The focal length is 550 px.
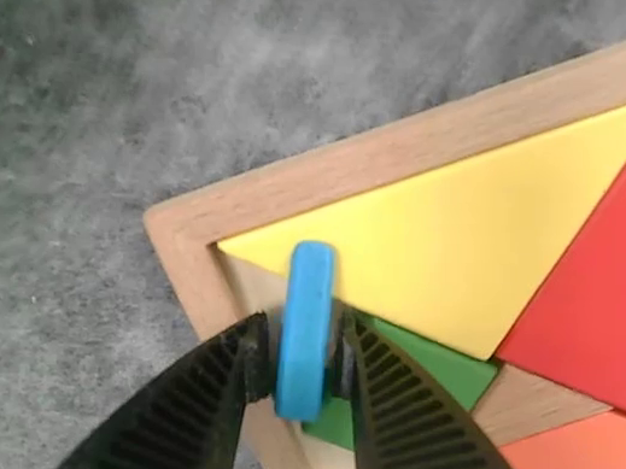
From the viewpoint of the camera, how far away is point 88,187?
116 millimetres

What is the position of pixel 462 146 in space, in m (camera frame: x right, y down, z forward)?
(0.030, -0.018, 0.112)

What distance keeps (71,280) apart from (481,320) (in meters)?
0.093

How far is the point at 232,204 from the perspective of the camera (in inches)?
4.40

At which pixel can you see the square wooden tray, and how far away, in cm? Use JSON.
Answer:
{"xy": [399, 151], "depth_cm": 11.1}

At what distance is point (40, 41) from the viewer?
0.105 metres

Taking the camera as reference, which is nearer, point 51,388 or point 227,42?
point 227,42

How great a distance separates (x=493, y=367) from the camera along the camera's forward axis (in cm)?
13.1

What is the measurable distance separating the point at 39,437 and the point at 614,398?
144 millimetres

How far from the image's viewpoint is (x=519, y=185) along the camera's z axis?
0.116m

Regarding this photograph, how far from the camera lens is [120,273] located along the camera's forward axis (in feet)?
0.405

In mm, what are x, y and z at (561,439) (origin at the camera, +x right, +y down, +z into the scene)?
(64, 53, 144)

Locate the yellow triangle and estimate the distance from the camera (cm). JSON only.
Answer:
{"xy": [460, 223], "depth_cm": 11.8}

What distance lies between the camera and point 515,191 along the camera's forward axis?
0.117 meters

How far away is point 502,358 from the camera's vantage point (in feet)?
0.427
